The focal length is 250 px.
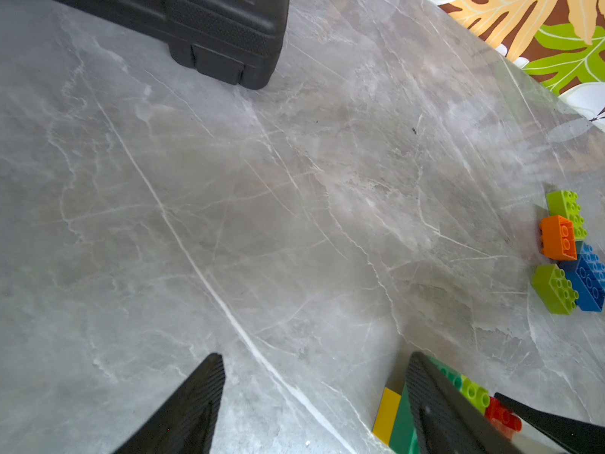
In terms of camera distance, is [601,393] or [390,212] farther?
[601,393]

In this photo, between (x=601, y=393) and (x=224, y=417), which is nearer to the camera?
(x=224, y=417)

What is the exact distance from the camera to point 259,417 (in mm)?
171

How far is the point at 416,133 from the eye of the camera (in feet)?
0.895

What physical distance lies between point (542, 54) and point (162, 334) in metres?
0.631

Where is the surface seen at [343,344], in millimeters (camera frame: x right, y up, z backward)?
(33, -87, -200)

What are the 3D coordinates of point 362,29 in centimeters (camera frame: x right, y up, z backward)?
(6.6, 20.2, -27.2)

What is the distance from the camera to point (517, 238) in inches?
11.94

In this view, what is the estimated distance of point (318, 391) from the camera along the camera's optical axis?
0.613 feet

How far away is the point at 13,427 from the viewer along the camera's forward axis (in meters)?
0.134

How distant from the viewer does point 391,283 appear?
226 mm

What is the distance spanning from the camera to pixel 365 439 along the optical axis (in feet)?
0.632

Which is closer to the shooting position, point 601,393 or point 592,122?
point 601,393

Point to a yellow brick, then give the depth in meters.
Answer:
(385,411), 0.194 meters

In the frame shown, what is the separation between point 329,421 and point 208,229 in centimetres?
15.6

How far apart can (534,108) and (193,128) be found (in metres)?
0.495

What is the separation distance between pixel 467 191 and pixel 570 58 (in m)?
0.350

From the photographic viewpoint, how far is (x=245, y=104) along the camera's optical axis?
20.8 cm
